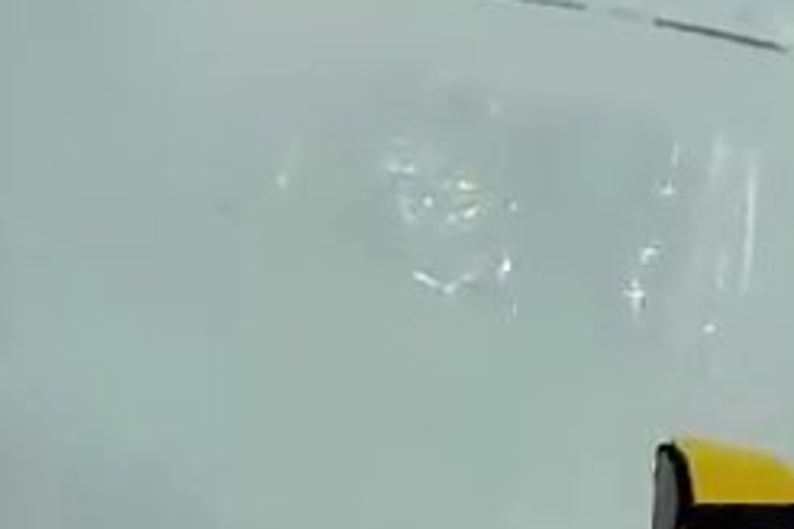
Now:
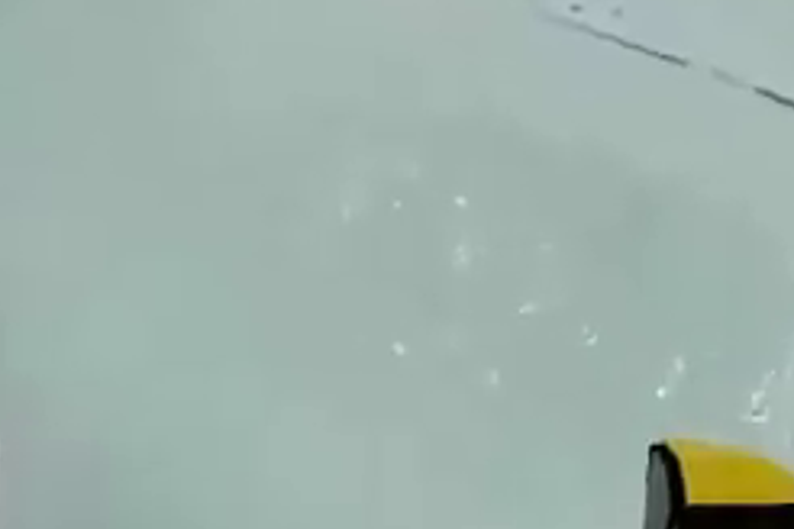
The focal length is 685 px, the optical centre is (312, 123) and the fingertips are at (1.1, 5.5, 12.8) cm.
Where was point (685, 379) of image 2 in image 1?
[631, 303]
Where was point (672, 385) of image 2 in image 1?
[618, 310]
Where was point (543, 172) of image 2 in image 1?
[470, 120]
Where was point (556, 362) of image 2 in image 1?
[504, 304]
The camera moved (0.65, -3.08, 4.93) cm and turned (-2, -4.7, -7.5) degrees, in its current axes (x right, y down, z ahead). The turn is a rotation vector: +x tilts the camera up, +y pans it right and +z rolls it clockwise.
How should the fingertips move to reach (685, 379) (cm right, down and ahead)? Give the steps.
Same point in image 1: (631, 303)
Lens distortion: too large to triangulate
Depth by eye ≈ 22.7 cm
Right of the camera ≈ 14.7 cm
Down from the camera ≈ 10.1 cm
Offset = (right, down, depth) − fingertips = (14.7, 10.1, 22.7) − (1.1, 5.5, 12.8) = (13.6, 4.6, 9.9) cm
Between the fingers? no
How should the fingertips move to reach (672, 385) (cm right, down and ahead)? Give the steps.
Same point in image 1: (618, 310)
Lens distortion: too large to triangulate
Depth by eye ≈ 22.5 cm
Right of the camera ≈ 14.0 cm
Down from the camera ≈ 10.2 cm
Offset = (right, down, depth) − fingertips = (14.0, 10.2, 22.5) − (1.1, 5.5, 12.8) = (12.9, 4.7, 9.7) cm
Between the fingers? no
